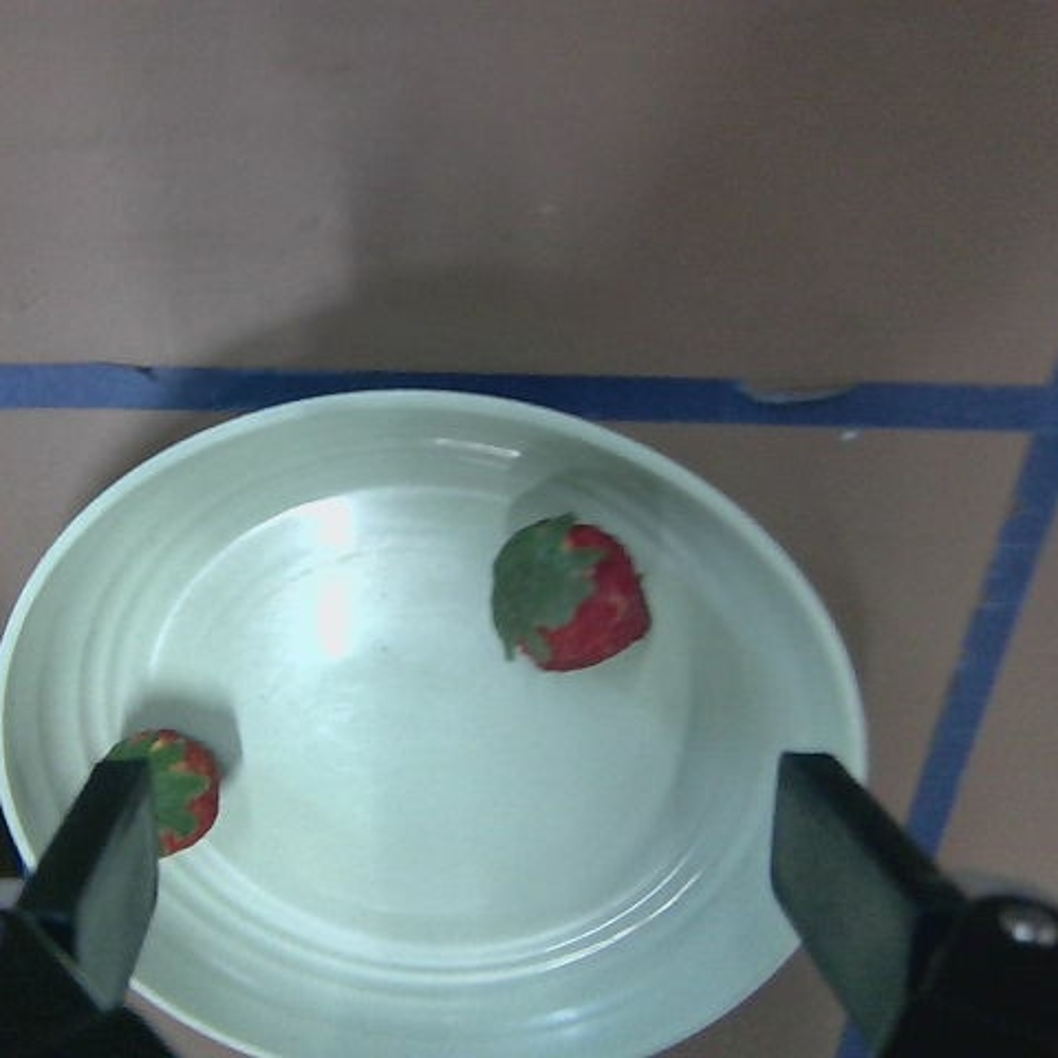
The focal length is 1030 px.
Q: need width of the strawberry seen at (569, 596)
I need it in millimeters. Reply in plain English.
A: The span of the strawberry seen at (569, 596) from edge to edge is 30 mm.
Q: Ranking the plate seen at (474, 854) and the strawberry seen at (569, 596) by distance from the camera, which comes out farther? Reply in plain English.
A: Out of the plate seen at (474, 854) and the strawberry seen at (569, 596), the one further from the camera is the plate.
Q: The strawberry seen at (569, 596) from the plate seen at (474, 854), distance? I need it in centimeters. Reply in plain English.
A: The plate seen at (474, 854) lies at a distance from the strawberry seen at (569, 596) of about 9.2 cm.
